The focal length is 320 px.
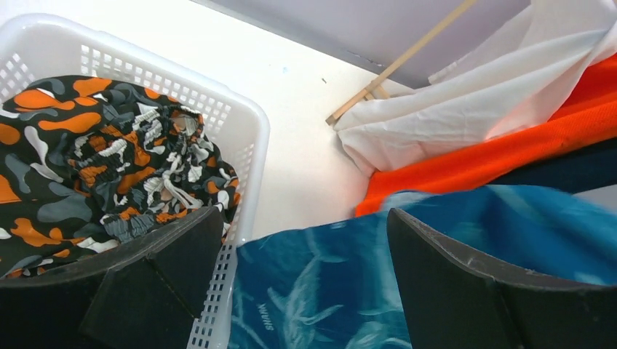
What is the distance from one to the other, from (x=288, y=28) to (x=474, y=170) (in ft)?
1.454

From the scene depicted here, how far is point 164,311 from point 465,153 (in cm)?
38.4

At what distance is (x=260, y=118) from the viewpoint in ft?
1.275

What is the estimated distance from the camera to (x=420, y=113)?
15.87 inches

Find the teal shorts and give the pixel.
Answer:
(328,291)

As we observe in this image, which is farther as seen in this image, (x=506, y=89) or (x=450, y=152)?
(x=450, y=152)

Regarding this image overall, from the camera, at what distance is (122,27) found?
1.464 ft

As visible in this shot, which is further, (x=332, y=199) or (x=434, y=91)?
(x=332, y=199)

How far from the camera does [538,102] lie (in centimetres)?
31.7

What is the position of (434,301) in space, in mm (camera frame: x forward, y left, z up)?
(89, -35, -35)

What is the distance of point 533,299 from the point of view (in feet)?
0.158

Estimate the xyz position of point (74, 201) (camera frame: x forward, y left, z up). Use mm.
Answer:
(294, 224, -21)

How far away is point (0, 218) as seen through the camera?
25.0cm

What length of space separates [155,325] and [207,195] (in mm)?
282

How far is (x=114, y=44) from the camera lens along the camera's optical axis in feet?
1.088

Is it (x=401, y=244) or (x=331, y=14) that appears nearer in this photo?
(x=401, y=244)

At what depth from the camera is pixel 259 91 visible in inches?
21.01

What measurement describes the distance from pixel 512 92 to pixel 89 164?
1.371 ft
